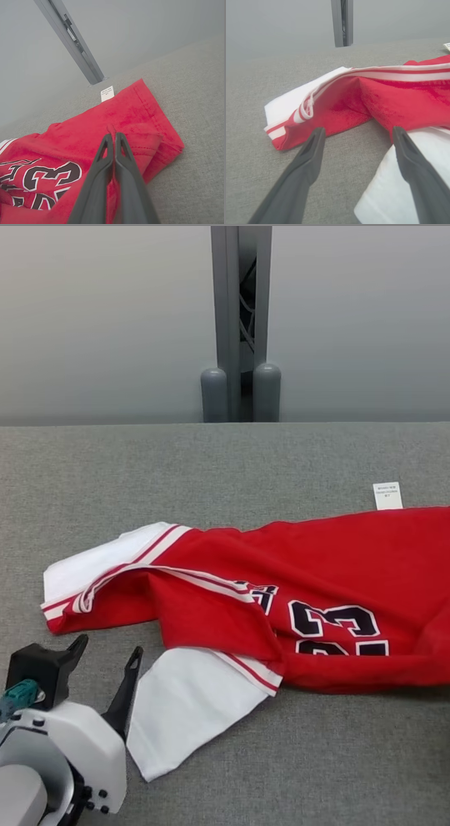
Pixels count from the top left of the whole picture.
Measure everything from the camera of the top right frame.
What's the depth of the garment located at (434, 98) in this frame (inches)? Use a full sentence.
The garment located at (434, 98) sits 5.7 inches from the camera.
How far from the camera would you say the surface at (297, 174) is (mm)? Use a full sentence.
The range from the camera to the surface at (297, 174) is 73 millimetres.
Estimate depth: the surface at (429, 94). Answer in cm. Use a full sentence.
The depth of the surface at (429, 94) is 14.5 centimetres.
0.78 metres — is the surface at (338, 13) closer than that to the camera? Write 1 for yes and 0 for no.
1
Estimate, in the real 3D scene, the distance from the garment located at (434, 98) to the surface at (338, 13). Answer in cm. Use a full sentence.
The segment joining the garment located at (434, 98) and the surface at (338, 13) has a length of 54.3 centimetres.
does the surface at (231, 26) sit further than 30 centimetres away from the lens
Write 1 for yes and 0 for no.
1
